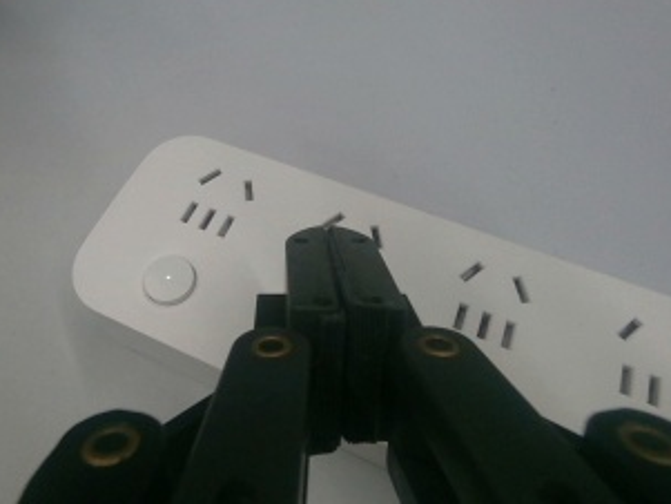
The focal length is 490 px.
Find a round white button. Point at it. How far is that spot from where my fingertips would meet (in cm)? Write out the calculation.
Where the fingertips would meet: pixel (311, 264), depth ~ 11.2 cm
Round white button: pixel (170, 273), depth ~ 14.0 cm
Forward = object depth - fingertip depth = 14.0 - 11.2 = 2.8 cm
Right of the fingertips ~ -3.9 cm
Down from the fingertips ~ 0.4 cm
Total distance = sqrt(forward**2 + right**2 + down**2) = sqrt(2.8**2 + (-3.9)**2 + 0.4**2) = 4.8 cm
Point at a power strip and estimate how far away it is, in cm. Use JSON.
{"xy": [600, 346], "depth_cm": 12.6}
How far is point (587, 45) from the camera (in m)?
0.228
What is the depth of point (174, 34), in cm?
24.2
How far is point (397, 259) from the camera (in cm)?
14.1
